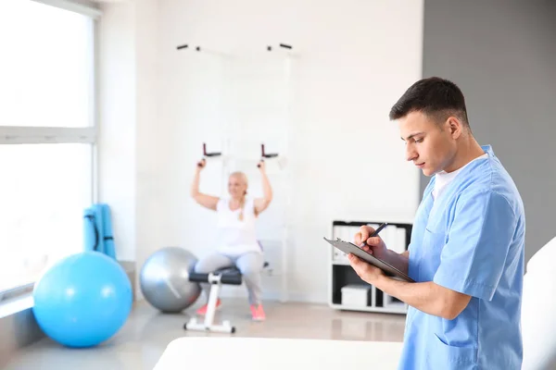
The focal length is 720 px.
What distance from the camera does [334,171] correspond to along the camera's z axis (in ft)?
19.0

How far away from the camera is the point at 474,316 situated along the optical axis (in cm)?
178

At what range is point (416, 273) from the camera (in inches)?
78.4

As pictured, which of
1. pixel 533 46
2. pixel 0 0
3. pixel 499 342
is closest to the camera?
pixel 499 342

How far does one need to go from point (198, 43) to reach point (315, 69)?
1010 millimetres

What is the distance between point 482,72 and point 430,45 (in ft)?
1.45

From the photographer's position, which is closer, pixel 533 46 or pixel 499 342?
pixel 499 342

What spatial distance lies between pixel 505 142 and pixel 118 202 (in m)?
3.01

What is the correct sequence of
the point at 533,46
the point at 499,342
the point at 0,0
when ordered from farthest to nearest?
the point at 533,46, the point at 0,0, the point at 499,342

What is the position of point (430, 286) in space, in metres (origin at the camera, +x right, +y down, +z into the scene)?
(0.37, 0.25, 1.76)

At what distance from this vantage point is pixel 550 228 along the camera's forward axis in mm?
5328

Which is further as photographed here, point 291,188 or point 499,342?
point 291,188

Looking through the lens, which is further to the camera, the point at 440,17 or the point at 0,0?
the point at 440,17

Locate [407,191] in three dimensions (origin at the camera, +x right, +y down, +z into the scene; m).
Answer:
(1.02, 0.05, 5.65)

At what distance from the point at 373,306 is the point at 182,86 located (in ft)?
7.84

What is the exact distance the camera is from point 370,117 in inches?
224

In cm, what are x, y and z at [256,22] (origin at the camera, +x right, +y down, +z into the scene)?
(-18, -132, 585)

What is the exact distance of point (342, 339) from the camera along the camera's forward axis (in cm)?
473

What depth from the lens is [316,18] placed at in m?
5.74

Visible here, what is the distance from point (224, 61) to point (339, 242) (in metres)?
4.20

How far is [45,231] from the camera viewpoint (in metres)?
5.05

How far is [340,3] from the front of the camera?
569 centimetres

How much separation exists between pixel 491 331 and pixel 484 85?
394cm
